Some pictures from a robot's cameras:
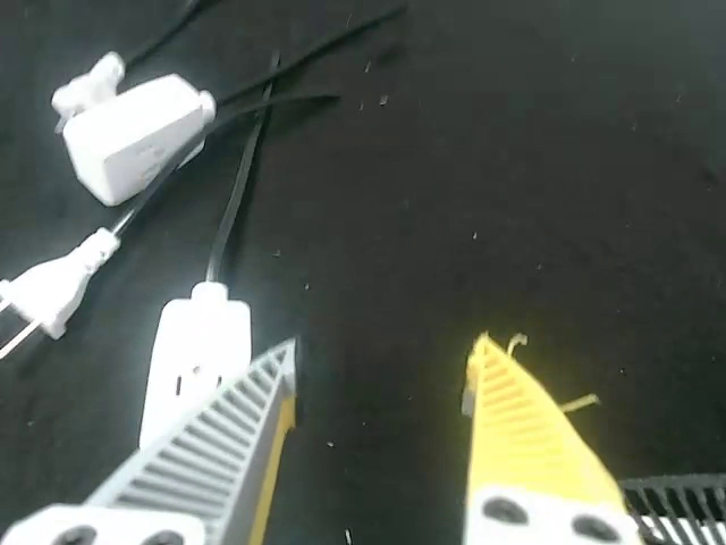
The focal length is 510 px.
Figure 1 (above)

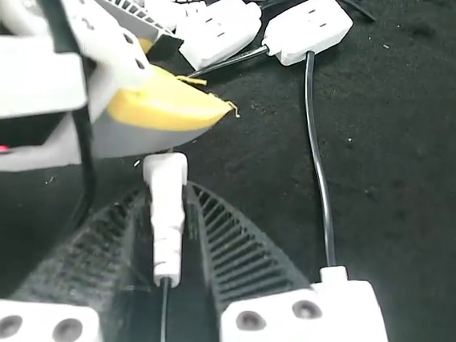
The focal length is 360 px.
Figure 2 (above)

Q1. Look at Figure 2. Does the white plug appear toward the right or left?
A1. right

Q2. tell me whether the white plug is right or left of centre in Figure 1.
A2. left

